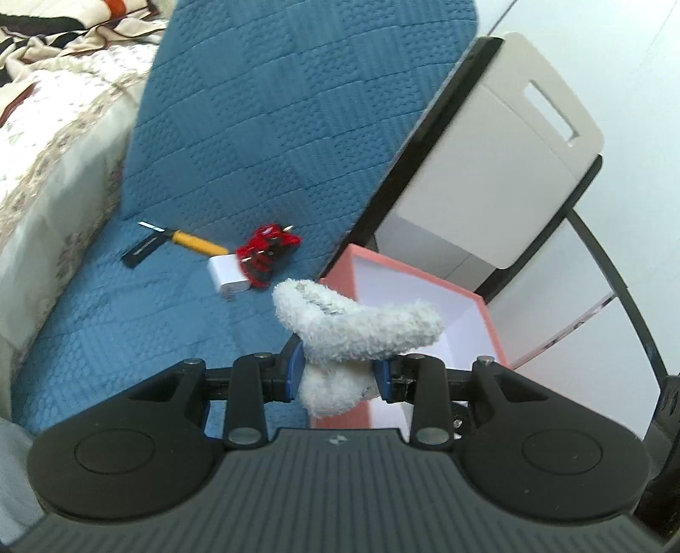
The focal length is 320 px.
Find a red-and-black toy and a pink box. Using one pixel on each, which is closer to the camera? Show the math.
Red-and-black toy: pixel (272, 243), depth: about 47.2 cm
Pink box: pixel (468, 342), depth: about 61.3 cm
Comparison: 47.2 < 61.3
Answer: red-and-black toy
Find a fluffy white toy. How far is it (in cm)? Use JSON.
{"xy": [341, 333], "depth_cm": 11.5}
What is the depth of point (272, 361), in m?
0.107
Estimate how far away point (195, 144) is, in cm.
39.4
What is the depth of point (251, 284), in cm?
48.6
